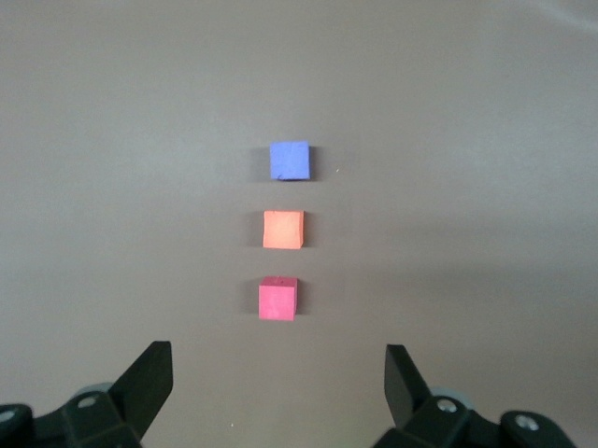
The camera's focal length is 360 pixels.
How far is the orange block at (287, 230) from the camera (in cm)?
58.8
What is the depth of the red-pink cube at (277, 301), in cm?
63.0
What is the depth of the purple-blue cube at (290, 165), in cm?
58.2
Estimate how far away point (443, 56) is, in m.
0.605
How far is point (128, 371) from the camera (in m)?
0.123
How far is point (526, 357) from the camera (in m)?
0.655
